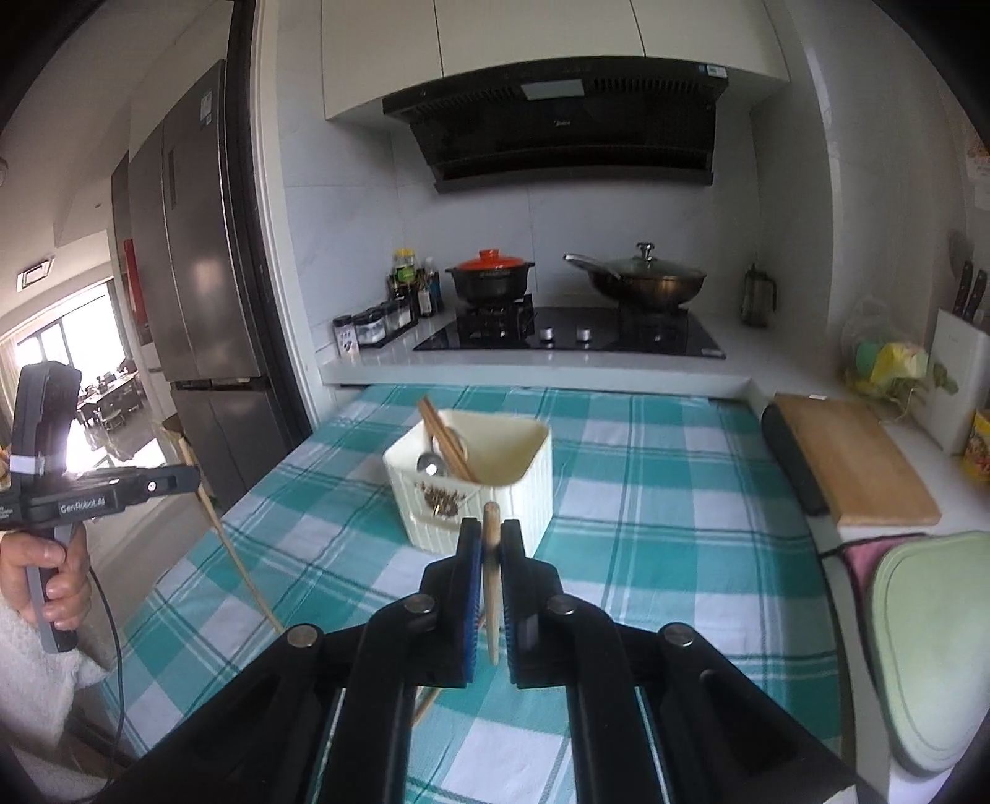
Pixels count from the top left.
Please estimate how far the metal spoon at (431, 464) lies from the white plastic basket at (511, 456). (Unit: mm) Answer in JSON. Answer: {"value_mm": 98}
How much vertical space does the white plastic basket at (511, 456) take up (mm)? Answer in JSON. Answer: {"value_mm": 125}
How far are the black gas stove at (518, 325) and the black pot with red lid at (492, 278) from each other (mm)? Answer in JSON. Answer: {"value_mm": 145}
